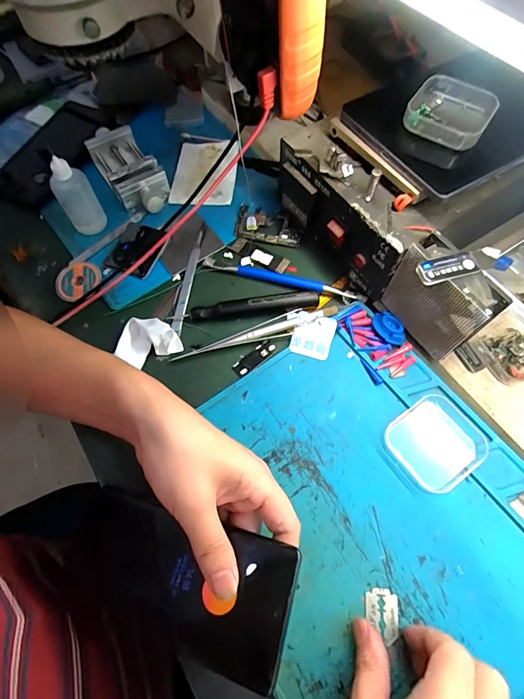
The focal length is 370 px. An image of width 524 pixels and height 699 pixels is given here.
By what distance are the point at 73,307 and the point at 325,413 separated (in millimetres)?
252

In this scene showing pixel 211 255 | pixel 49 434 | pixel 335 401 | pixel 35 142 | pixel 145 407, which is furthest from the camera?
pixel 49 434

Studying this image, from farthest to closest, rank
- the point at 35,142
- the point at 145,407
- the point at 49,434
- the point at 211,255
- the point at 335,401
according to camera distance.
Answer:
the point at 49,434 > the point at 35,142 > the point at 211,255 > the point at 335,401 > the point at 145,407

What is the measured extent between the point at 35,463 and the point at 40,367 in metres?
0.95

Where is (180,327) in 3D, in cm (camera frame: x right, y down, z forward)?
(-7.9, -2.2, 36.1)

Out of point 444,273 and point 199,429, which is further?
point 444,273

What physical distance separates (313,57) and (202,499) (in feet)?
0.96

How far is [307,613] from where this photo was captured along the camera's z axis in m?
0.26

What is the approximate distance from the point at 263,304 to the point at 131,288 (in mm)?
138

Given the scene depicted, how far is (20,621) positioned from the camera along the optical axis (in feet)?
0.81

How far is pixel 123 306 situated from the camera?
0.37 meters

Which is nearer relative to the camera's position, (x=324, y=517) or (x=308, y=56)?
(x=308, y=56)

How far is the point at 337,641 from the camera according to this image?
25.1 centimetres

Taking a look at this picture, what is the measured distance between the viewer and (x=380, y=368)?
331 millimetres

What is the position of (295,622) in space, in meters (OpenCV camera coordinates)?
(0.023, 0.186, 0.254)

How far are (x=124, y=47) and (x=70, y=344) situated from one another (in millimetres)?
254

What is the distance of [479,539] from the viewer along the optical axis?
0.909ft

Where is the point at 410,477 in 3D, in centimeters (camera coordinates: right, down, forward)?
(11.8, 10.1, 29.5)

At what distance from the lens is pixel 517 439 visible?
1.028 feet

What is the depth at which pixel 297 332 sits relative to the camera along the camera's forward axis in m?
0.35

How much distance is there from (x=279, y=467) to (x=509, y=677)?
0.20 meters

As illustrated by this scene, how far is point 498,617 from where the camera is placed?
0.25 m

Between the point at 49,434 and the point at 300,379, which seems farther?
the point at 49,434
